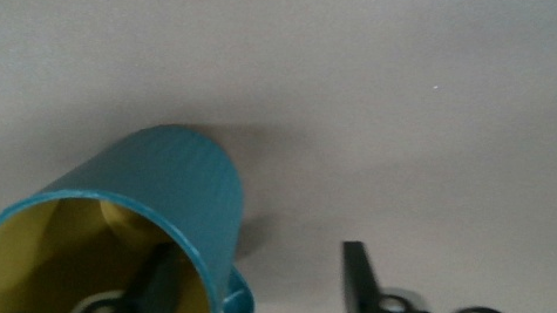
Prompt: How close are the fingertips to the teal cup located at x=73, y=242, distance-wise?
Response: It's 87 millimeters.

